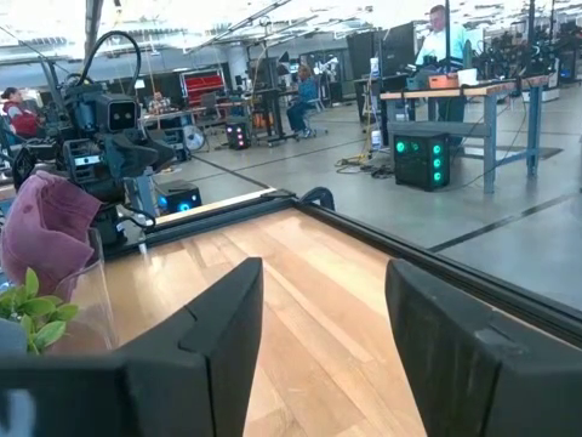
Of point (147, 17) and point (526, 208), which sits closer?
point (526, 208)

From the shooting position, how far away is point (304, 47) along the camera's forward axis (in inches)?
206.09

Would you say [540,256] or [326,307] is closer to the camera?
[326,307]

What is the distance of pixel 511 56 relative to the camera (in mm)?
3595

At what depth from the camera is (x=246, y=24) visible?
502.4 centimetres

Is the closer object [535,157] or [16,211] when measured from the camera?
[16,211]

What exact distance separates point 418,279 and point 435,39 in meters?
4.257

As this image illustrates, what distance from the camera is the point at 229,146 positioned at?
17.972 feet

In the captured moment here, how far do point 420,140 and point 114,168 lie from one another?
3.474 metres

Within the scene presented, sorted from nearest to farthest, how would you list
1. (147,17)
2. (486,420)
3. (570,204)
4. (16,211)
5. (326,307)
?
(486,420)
(16,211)
(326,307)
(570,204)
(147,17)

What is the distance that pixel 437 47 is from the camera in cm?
375.8

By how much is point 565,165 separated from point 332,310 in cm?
430.4

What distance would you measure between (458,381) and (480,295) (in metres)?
0.399

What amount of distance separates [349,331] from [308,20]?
5.431m

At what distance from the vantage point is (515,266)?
7.503ft

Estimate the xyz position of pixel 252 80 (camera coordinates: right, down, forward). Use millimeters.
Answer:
(-500, -1791, 5136)

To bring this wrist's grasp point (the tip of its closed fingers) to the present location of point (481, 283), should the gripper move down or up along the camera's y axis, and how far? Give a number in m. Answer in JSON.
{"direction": "down", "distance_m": 0.052}

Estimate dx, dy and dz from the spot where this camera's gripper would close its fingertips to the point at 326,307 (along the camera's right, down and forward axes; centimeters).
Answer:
(3.1, 8.4, 34.8)

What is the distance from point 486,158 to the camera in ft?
11.321

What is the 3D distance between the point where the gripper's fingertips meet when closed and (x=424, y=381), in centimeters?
3.6

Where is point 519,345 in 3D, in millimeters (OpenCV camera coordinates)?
(35, 20, 61)

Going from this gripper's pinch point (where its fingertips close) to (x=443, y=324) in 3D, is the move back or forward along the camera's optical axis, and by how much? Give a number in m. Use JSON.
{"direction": "back", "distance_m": 0.034}

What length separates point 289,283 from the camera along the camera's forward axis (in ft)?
1.722

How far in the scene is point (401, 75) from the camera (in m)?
3.716

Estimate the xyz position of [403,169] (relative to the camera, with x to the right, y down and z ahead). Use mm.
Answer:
(1096, -481, 3877)

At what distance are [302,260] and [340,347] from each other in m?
0.213

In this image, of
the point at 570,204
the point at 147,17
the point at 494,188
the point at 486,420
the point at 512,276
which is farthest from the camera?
the point at 147,17
